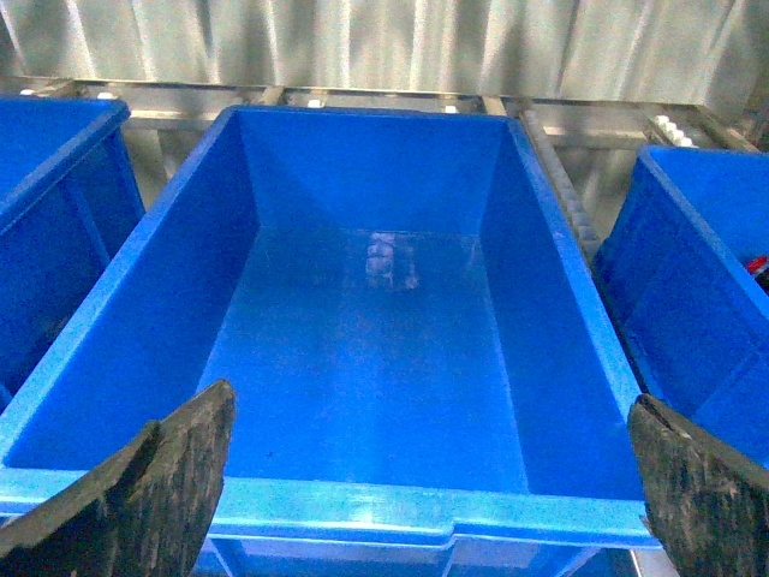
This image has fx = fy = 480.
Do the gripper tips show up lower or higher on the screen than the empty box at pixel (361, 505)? In the picture, the gripper tips appear higher than the empty box at pixel (361, 505).
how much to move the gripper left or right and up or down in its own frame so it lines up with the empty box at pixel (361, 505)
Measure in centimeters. Move the gripper 1.9 cm left and 11.6 cm down.
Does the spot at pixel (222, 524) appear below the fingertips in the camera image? Yes.
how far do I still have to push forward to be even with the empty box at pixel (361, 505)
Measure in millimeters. Approx. 60 mm.
